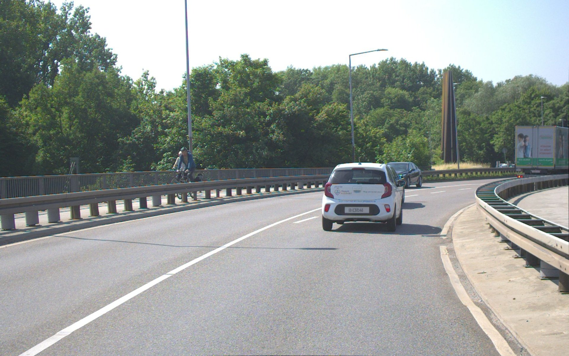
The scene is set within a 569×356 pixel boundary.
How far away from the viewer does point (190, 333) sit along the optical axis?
900 cm

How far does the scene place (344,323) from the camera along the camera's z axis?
9444 millimetres

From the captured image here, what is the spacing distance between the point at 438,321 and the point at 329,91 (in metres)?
61.8

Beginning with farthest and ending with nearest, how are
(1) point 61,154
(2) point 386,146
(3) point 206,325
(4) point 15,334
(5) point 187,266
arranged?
(2) point 386,146, (1) point 61,154, (5) point 187,266, (3) point 206,325, (4) point 15,334

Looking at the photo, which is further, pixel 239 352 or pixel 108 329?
pixel 108 329

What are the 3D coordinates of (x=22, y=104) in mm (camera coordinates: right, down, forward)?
(-19662, -5220, 76640)

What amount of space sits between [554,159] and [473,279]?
51.3 m

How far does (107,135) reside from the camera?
77.4m

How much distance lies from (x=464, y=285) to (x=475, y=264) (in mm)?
1999

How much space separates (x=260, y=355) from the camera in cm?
788

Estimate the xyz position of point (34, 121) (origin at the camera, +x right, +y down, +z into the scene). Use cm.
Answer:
(-1903, -405, 7794)

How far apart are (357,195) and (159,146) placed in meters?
53.7

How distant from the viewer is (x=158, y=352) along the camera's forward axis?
8.04 meters

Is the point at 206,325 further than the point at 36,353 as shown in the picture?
Yes

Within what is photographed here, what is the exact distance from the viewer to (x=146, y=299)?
10.9 meters

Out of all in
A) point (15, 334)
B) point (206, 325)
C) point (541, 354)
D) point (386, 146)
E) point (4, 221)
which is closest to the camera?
point (541, 354)

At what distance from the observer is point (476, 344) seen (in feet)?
27.4

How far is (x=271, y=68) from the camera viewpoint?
227 feet

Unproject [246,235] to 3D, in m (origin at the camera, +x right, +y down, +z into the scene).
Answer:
(-0.71, 1.19, 19.99)

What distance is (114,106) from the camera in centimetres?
7646

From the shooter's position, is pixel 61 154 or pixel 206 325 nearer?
pixel 206 325

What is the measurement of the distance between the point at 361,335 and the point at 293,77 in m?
63.9

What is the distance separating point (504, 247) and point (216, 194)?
20994 mm
